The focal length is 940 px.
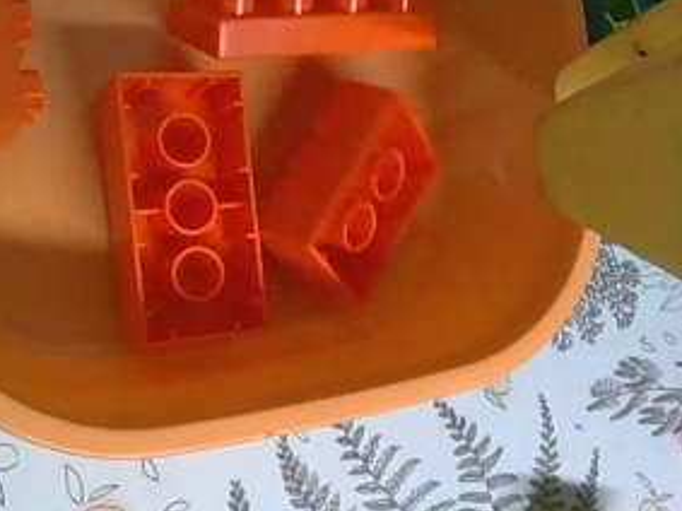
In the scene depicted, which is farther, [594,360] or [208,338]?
[594,360]

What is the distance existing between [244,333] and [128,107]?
0.061 meters

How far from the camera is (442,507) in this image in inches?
10.84

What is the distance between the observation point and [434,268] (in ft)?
0.858

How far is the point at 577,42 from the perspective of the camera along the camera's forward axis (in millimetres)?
226

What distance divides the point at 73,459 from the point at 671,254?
0.512ft

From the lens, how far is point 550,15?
23.1cm

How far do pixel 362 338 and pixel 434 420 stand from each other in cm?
4.8

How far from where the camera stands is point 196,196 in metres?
0.228

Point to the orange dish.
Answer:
(13,360)

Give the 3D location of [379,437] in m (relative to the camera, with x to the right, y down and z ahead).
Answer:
(0.011, 0.052, 0.267)

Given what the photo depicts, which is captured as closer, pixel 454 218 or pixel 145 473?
pixel 145 473

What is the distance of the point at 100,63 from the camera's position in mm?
237

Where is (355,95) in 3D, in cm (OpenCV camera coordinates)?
(0.4, -4.1, 24.3)

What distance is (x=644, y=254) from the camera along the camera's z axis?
0.136 m

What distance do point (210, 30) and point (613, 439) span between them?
0.607 ft

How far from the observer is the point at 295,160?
0.246m

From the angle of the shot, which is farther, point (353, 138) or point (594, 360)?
point (594, 360)
